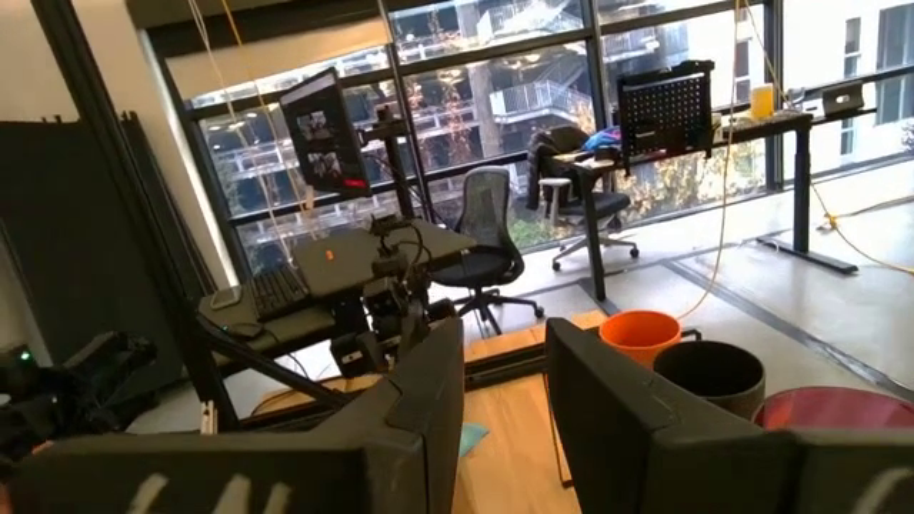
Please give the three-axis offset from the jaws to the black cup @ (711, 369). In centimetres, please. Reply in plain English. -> Looks like 18.8 cm right, 15.9 cm down and 22.2 cm forward.
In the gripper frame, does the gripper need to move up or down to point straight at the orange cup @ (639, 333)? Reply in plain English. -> In the gripper's own frame, the vertical direction toward the orange cup @ (639, 333) is down.
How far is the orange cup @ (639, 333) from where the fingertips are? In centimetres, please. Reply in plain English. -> About 43.4 cm from the orange cup @ (639, 333).
